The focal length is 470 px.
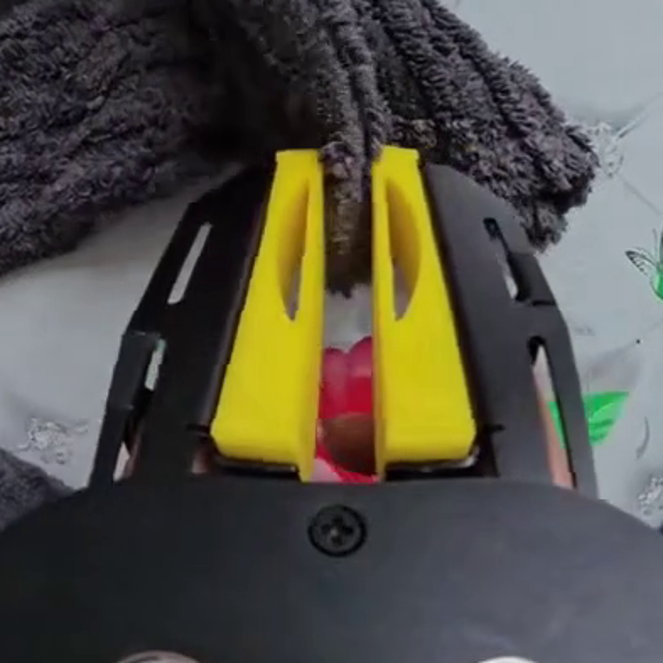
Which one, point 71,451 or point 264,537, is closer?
point 264,537

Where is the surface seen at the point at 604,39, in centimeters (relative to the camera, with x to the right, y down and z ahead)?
(14.3, -13.5, 18.4)

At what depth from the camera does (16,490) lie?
10.02 inches

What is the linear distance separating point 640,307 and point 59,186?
302 millimetres

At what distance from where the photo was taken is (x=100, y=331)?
0.774ft

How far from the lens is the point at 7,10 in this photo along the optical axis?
0.16 metres

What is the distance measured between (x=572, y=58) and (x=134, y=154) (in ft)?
0.72

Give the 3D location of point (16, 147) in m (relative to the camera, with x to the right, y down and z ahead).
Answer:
(-0.158, -0.079, 0.191)

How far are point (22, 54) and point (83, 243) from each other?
10.1cm

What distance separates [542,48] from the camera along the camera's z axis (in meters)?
0.19

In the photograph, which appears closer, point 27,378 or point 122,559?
point 122,559

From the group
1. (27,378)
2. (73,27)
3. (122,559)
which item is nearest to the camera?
(122,559)

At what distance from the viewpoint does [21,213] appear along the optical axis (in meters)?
0.20

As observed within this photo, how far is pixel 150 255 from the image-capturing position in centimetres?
22.2

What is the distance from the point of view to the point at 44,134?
189 mm

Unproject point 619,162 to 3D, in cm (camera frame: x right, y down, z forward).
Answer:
(14.8, -7.5, 20.4)

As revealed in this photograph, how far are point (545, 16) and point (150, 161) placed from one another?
206 mm

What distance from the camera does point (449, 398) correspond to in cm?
7.2

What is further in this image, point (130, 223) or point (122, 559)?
point (130, 223)

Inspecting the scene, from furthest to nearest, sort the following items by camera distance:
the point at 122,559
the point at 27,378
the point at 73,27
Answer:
the point at 27,378 → the point at 73,27 → the point at 122,559

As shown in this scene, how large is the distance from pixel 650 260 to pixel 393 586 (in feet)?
0.79

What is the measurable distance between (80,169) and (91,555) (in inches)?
7.67

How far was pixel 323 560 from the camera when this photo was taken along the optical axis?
53mm
